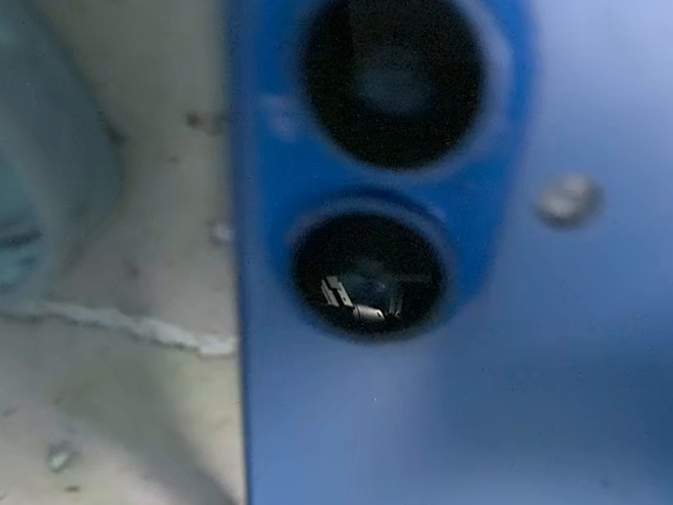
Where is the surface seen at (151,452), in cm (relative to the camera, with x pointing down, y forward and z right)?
(2.8, 9.3, -2.6)

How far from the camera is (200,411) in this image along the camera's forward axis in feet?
0.278

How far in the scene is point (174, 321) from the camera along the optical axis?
7.5 centimetres

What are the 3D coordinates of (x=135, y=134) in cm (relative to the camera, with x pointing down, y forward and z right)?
(-1.1, 5.9, -1.8)

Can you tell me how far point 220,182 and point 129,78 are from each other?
0.012 meters

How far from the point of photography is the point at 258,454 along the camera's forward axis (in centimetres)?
7.7

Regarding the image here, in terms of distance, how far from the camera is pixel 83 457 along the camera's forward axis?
96 mm

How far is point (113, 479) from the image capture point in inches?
3.90

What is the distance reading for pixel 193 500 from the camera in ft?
0.328

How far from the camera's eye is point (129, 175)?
0.205 feet

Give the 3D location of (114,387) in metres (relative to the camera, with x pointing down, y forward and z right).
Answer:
(0.017, 0.085, -0.029)

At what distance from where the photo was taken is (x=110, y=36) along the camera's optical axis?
0.054m

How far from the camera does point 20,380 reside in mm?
87
